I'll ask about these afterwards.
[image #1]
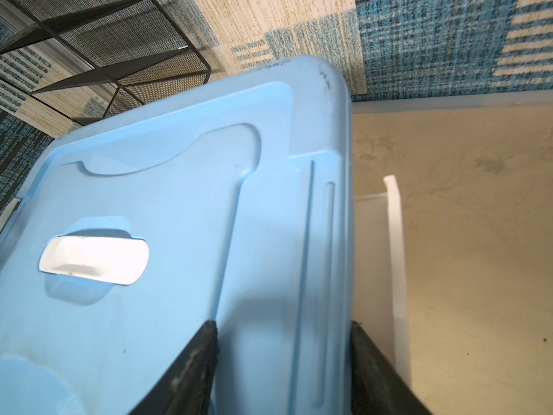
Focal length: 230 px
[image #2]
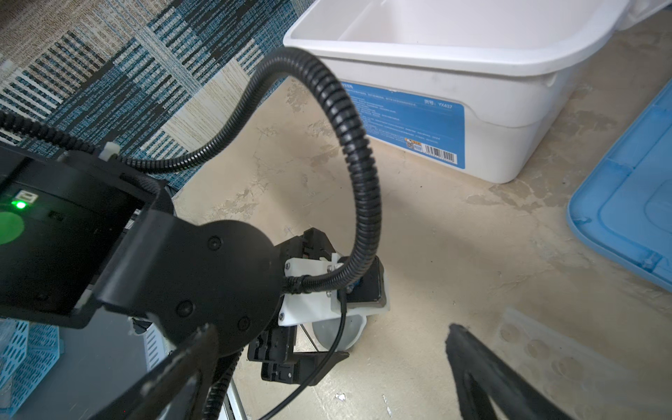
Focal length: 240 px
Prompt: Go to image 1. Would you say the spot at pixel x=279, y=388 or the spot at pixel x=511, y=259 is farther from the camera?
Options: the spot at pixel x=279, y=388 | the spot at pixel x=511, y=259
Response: the spot at pixel x=511, y=259

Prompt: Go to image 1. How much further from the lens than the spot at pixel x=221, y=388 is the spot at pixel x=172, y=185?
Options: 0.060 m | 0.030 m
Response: 0.060 m

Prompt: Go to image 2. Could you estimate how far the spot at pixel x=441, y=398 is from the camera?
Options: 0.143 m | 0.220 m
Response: 0.220 m

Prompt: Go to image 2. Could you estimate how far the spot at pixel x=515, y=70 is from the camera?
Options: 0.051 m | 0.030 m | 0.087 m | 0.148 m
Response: 0.148 m

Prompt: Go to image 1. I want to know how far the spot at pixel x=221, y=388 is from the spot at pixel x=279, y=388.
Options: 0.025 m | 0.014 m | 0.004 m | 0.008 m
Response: 0.025 m

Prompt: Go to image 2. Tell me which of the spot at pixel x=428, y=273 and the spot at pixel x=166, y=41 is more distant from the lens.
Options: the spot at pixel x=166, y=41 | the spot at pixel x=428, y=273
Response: the spot at pixel x=166, y=41

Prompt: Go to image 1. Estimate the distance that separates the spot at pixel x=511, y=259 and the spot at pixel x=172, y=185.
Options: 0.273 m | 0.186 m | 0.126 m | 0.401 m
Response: 0.273 m

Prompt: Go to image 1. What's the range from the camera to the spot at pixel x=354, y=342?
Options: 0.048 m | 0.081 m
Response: 0.081 m

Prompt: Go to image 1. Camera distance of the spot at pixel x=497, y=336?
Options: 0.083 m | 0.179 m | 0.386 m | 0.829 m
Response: 0.179 m

